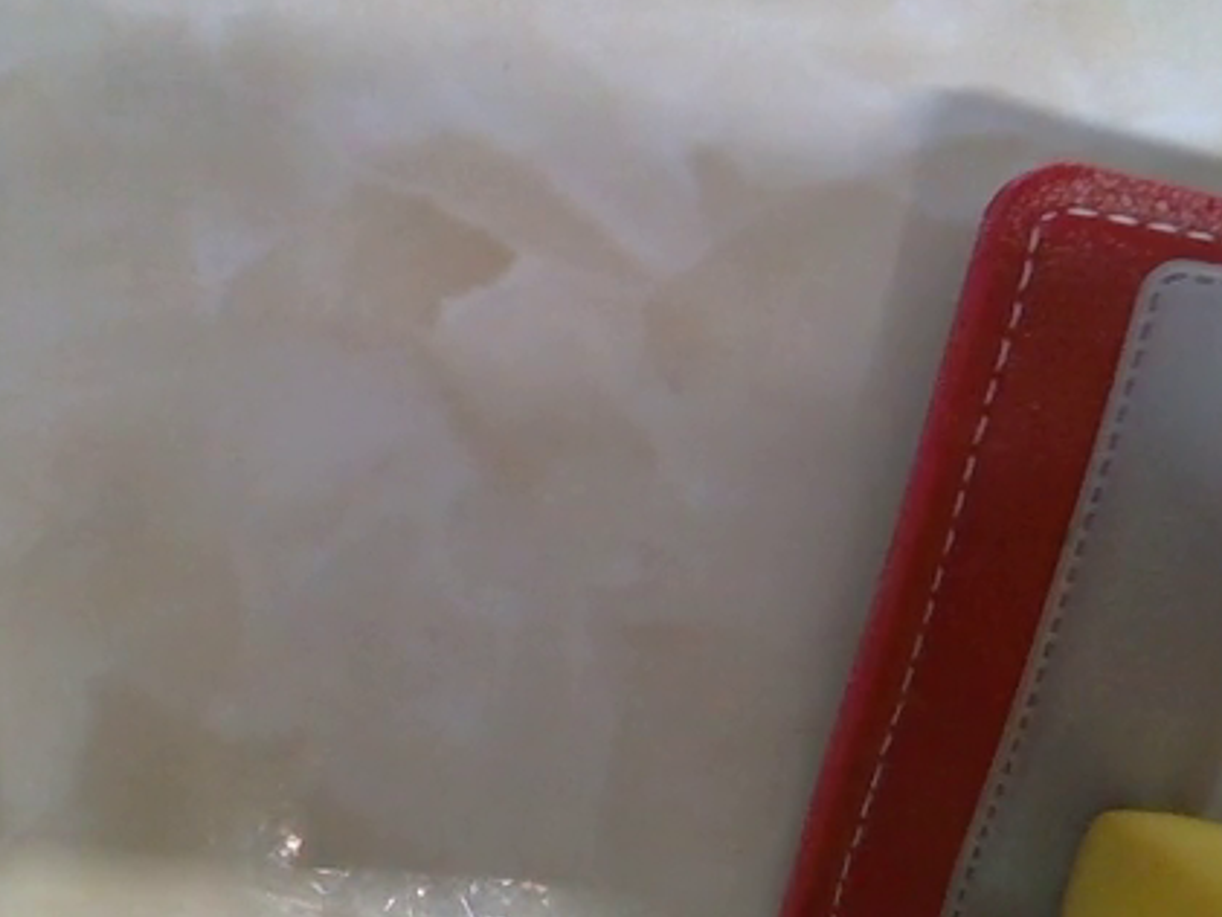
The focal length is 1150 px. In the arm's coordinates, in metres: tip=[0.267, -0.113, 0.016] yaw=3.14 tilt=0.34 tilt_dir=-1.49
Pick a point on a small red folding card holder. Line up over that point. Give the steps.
Small red folding card holder: pixel (1075, 245)
Where the gripper would land: (515, 822)
Offset right in the image ≈ 0.044 m
Offset up in the image ≈ 0.050 m
Image right, in the arm's axes = (cos(yaw), sin(yaw)) = (cos(3.14), sin(3.14)) = (-1.000, 0.002)
Image up, in the arm's axes = (-sin(yaw), cos(yaw)) = (-0.002, -1.000)
Move = offset right × image right + offset up × image up = 0.044 × (-1.000, 0.002) + 0.050 × (-0.002, -1.000) = (-0.044, -0.050) m
New position = tip + move = (0.267, -0.113) + (-0.044, -0.050) = (0.223, -0.163) m
Length of the move = √((-0.044)² + (-0.050)²) = 0.067 m
Lined up already (within 0.02 m)? 0.067 ≥ 0.02, so no
